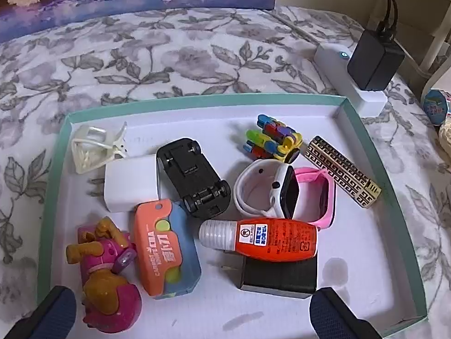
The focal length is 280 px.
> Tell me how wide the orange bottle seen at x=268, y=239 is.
Roughly 2.5 centimeters.
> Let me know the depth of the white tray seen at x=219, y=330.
About 18.7 centimeters from the camera.
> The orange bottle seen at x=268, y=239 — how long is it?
It's 7.4 centimeters long.
